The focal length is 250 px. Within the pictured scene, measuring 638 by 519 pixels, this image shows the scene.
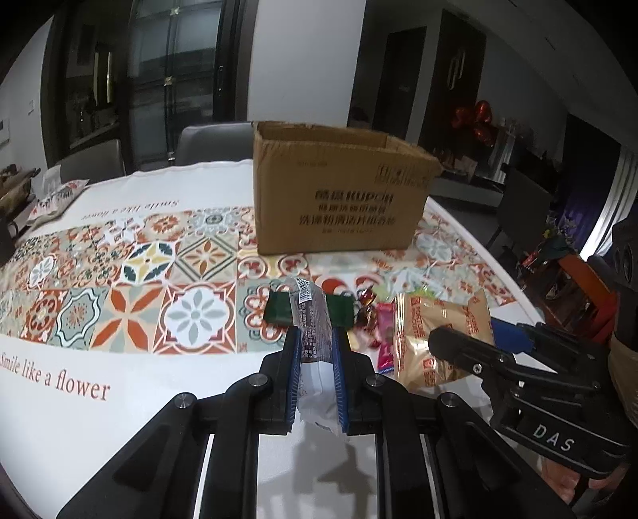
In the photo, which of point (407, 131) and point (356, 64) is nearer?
point (356, 64)

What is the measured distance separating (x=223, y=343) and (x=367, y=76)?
13.097 ft

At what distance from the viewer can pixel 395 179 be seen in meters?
0.28

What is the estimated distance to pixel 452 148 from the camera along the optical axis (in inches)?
86.33

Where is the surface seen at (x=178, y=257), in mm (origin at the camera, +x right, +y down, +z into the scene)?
(-191, -20, 302)

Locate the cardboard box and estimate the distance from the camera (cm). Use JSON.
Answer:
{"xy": [339, 204], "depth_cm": 28.7}

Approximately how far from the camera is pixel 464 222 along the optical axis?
2.25 m

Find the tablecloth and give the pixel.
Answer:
(120, 399)

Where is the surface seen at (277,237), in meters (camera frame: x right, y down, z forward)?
(-0.049, -0.042, 0.303)

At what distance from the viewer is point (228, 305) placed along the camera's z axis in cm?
25.4

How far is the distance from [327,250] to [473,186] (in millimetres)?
2683

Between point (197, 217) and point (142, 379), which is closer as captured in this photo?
point (142, 379)

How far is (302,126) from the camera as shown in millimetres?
336

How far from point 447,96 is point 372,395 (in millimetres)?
2851

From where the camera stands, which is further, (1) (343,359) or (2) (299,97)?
(2) (299,97)

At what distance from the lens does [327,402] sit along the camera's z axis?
10.9 centimetres

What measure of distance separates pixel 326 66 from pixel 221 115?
26.35 inches

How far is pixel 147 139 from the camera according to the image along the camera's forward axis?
1.13 meters

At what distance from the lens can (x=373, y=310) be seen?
0.806 ft
